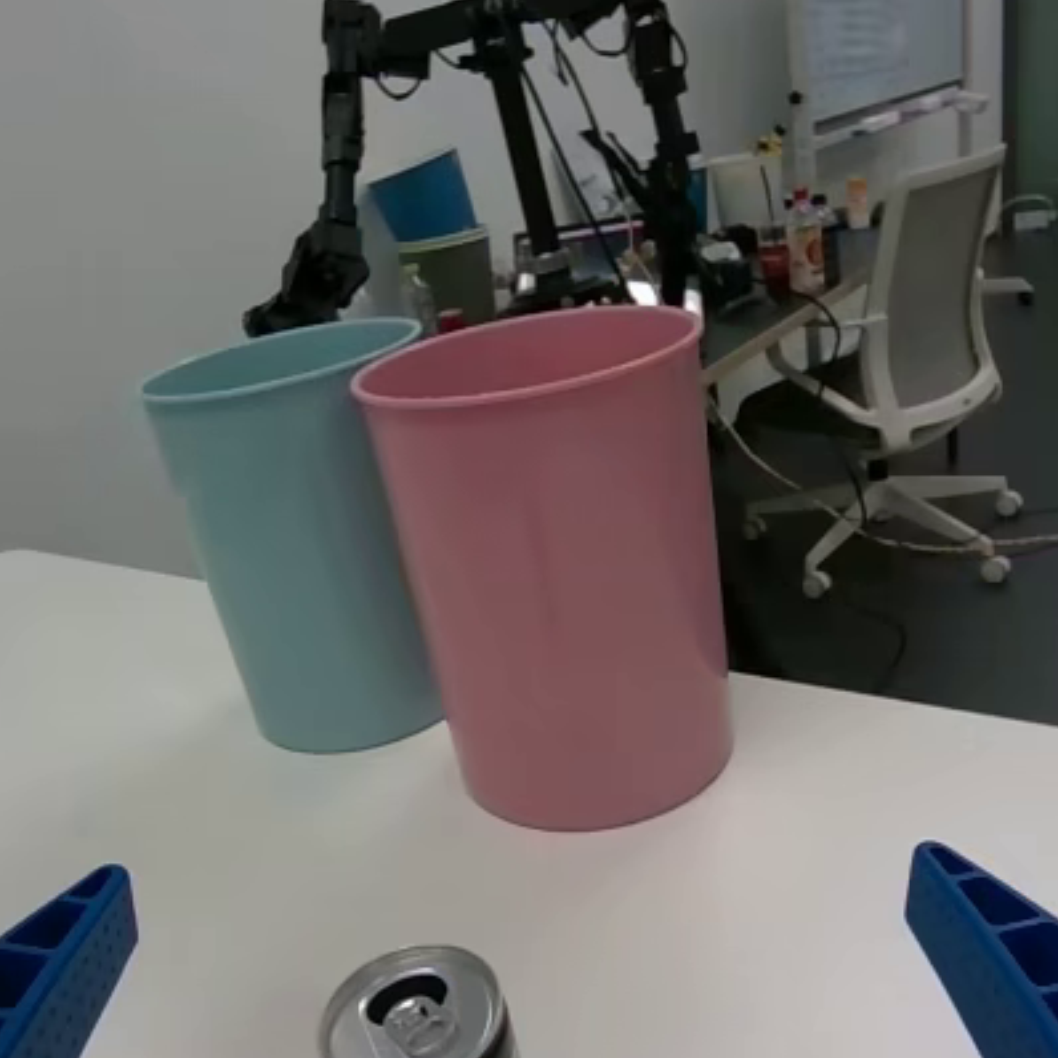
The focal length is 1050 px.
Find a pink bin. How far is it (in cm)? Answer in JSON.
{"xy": [559, 543], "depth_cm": 44.2}
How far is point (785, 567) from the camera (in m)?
2.65
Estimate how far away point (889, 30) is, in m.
3.66
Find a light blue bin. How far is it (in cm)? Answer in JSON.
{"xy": [288, 519], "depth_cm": 55.4}
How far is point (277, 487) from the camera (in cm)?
54.5
